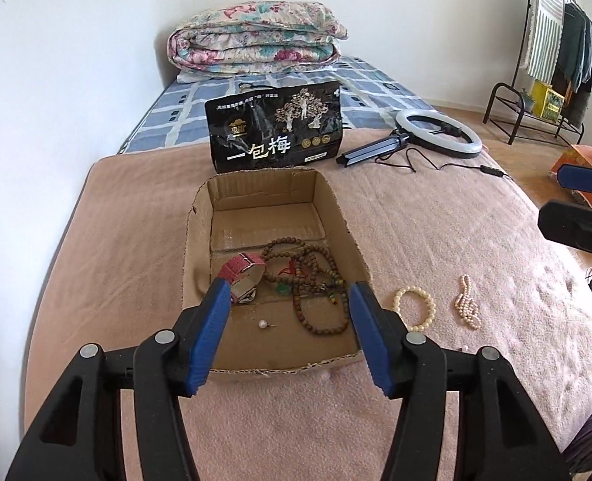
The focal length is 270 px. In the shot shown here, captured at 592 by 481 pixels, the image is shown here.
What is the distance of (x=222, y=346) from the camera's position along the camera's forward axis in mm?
258

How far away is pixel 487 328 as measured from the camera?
10.58 inches

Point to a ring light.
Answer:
(439, 133)

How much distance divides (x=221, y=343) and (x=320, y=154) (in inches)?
14.34

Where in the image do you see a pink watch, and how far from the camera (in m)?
(243, 269), 0.261 m

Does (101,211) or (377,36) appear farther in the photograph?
(377,36)

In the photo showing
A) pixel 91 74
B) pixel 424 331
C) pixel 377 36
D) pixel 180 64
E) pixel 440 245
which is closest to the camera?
pixel 424 331

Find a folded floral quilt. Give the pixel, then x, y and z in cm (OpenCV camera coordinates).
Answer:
(256, 38), at (-15.3, -79.2, 83.0)

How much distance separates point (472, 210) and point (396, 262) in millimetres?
217

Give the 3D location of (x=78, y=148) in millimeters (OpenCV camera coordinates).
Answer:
(-445, -176, 389)

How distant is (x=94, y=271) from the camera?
0.305m

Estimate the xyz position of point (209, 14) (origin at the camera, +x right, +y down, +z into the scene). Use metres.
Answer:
(-0.326, -0.851, 0.709)

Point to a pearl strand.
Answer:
(467, 301)

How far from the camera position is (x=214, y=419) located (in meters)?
0.211

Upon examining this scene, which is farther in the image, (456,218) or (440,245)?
(456,218)

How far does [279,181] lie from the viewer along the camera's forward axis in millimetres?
376

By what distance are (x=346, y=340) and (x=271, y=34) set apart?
1.080m

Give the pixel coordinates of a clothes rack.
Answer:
(557, 50)

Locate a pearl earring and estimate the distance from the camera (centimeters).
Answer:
[263, 324], 27.2 centimeters

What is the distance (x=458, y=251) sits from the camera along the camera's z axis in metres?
0.351

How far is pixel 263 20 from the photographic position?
2.466 ft

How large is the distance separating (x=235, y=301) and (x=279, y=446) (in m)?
0.165

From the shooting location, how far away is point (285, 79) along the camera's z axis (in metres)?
0.896
